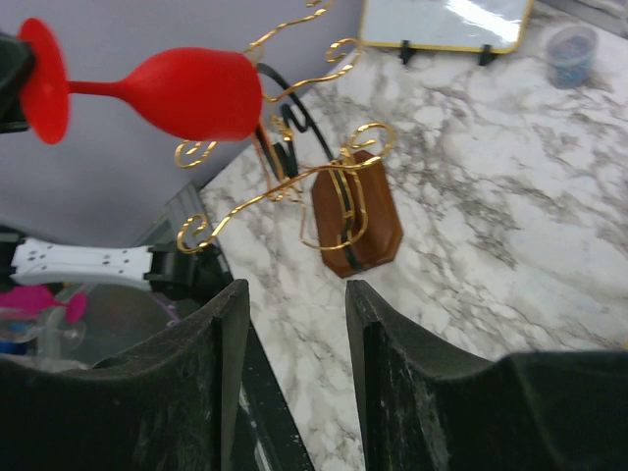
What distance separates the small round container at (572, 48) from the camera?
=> 0.517 meters
